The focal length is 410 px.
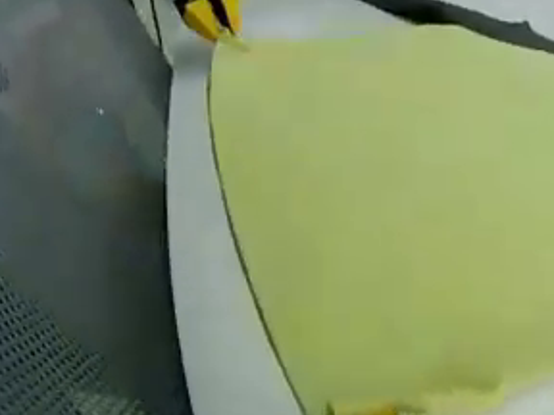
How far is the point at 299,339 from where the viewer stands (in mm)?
153

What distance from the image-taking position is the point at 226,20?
35.4cm

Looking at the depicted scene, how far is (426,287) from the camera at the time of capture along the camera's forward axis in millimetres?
160

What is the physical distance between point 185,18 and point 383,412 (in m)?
0.356

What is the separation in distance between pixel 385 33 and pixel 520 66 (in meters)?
0.145

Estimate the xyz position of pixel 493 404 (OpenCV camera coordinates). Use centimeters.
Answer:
(7.3, 7.1, 11.8)

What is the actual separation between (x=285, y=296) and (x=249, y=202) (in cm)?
6.4

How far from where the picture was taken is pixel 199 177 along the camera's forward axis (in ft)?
0.797

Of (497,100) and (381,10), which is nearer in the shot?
(497,100)

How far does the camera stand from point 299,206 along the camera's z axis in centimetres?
20.9

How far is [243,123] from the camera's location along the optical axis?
0.914 ft

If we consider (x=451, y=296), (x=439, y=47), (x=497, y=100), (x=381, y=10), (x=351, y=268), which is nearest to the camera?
(x=451, y=296)

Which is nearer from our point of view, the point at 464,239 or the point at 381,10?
the point at 464,239

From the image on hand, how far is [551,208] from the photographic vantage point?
0.183 meters

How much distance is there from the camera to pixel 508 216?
18.3 centimetres

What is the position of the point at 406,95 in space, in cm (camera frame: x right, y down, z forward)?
(9.3, -8.6, 28.6)

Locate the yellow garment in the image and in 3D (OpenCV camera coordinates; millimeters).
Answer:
(458, 187), at (97, -12, 203)

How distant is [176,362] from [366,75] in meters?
0.256
